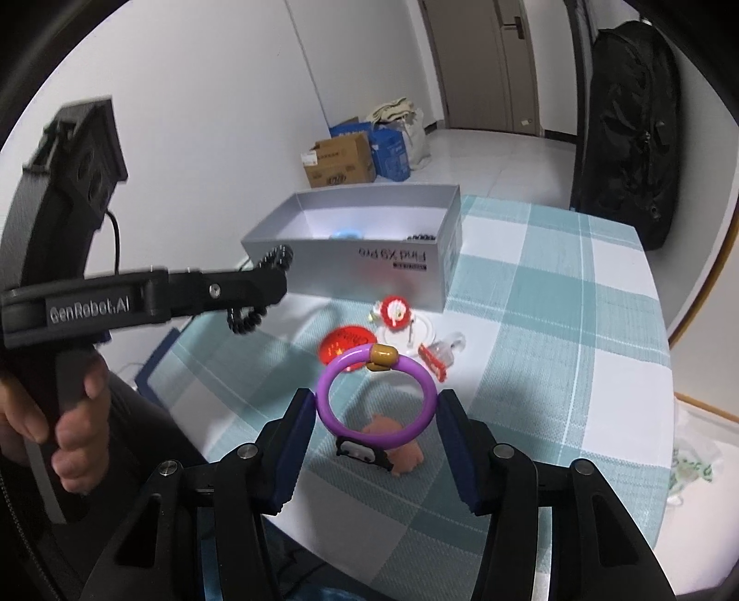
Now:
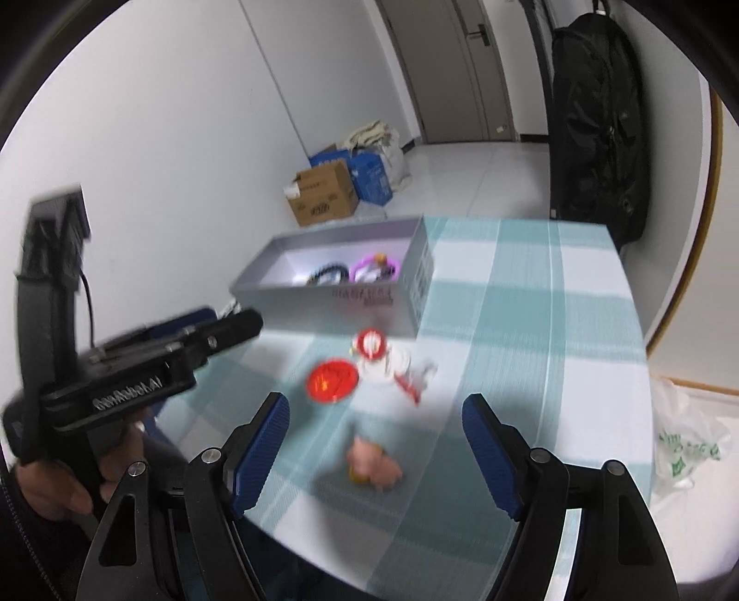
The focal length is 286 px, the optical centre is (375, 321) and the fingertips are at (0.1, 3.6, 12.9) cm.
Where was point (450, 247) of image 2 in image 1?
[479, 223]
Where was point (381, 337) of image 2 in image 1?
[406, 305]
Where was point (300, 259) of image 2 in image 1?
[321, 218]
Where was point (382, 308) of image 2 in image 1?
[413, 271]
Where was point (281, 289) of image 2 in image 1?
[301, 242]
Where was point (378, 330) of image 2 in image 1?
[402, 297]
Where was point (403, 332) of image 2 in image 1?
[430, 302]
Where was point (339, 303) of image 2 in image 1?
[365, 262]
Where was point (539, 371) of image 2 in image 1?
[570, 359]
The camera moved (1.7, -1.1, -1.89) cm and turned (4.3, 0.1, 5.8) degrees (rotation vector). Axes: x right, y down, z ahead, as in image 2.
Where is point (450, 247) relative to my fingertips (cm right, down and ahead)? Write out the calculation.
In image 1: (479, 223)
Lens distortion: too large to triangulate
Depth by eye ~ 30.8 cm
Right of the camera ~ 8.4 cm
Down from the camera ~ -8.4 cm
From the fingertips = (right, down, depth) - fingertips = (8.4, -8.4, 30.8) - (0.1, 3.6, 12.9) = (8.3, -12.0, 17.9) cm
Between the fingers? no
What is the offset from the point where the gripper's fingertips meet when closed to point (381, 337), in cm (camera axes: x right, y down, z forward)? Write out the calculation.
In image 1: (406, 305)
Lens distortion: small
With the camera's turn undone = (406, 305) rotated by (-4.3, -0.1, -5.8) degrees = (405, 323)
Disparity in x = 405 - 381 = 24 px
Pixels from centre = 405 - 375 = 30 px
Depth = (focal length * move right - pixels from centre * move ahead) / disparity = (286 * 1.7 - 30 * (-1.89)) / 24 = (486.2 - (-56.7)) / 24 = 542.9 / 24 = 22.6 cm
Right of the camera = (x - centre x) * depth / focal length = (381 - 375) * 22.6 / 286 = 0.5 cm
Down from the camera = (y - centre y) * depth / focal length = (337 - 321) * 22.6 / 286 = 1.3 cm
From the fingertips = (right, down, depth) - fingertips = (0.5, 1.3, 22.6) - (0.1, 3.6, 12.9) = (0.4, -2.3, 9.7) cm
Between the fingers? no
